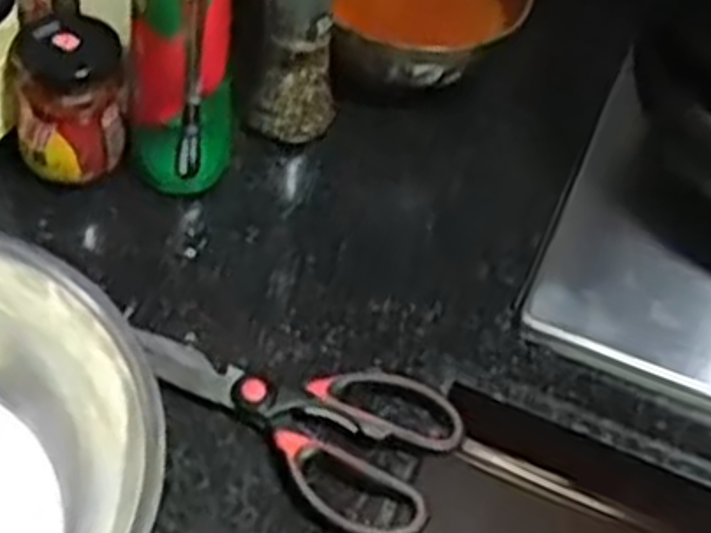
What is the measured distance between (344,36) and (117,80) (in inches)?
6.29

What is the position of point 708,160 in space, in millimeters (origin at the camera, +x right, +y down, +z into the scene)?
(209, -63, 710)

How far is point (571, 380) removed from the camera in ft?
2.29

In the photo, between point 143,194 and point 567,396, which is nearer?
point 567,396

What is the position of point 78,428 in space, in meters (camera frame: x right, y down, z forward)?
(-0.131, 0.076, 0.553)

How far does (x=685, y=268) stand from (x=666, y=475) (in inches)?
5.81

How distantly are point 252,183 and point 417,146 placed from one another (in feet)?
0.40

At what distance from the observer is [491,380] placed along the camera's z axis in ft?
2.25

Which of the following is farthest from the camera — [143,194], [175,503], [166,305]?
[143,194]

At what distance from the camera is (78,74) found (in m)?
0.68

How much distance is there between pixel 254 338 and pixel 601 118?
27.3 cm

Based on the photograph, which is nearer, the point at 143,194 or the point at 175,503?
the point at 175,503

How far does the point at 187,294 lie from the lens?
0.70 meters

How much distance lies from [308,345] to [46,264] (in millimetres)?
184

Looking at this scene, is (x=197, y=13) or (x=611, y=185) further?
(x=611, y=185)

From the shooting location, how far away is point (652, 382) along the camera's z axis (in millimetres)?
701

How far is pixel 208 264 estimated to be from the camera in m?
0.72

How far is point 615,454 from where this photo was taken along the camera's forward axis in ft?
2.20

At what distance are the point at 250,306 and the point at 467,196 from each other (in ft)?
0.61

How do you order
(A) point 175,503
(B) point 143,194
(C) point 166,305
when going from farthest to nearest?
(B) point 143,194, (C) point 166,305, (A) point 175,503

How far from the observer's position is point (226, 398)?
641mm

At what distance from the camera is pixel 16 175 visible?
2.483ft

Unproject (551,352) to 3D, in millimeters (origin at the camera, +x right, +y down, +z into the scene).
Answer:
(115, 50, 705)
